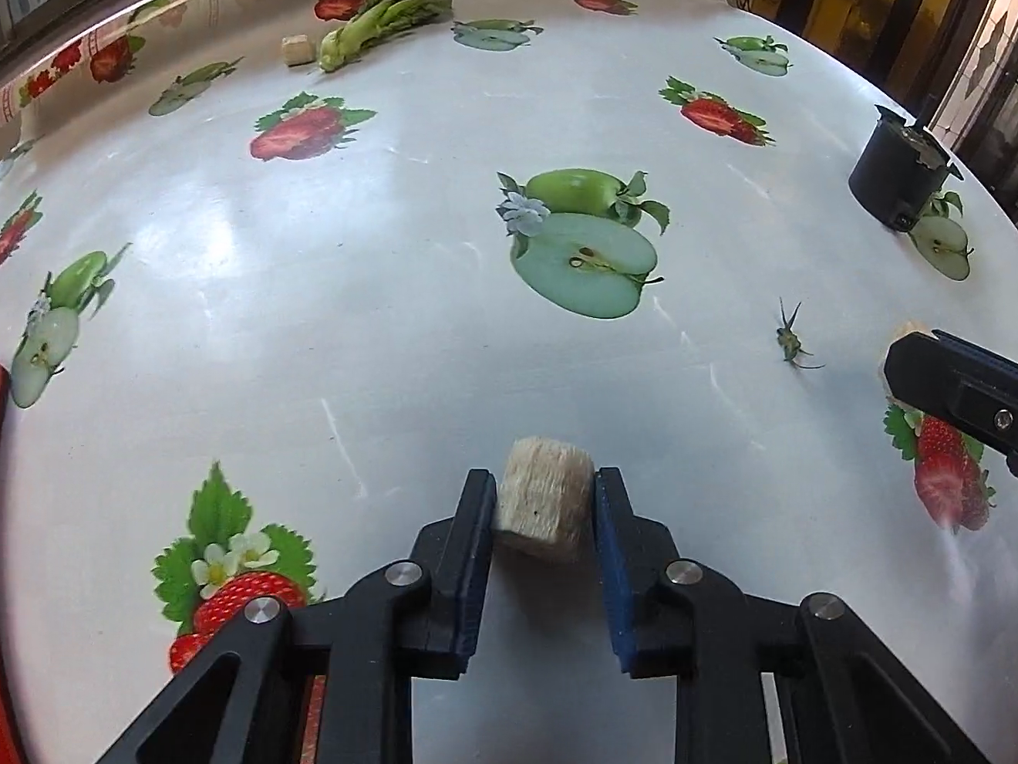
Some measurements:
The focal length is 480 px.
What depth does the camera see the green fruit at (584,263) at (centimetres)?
18.4 cm.
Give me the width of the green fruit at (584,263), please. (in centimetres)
5.0 cm.
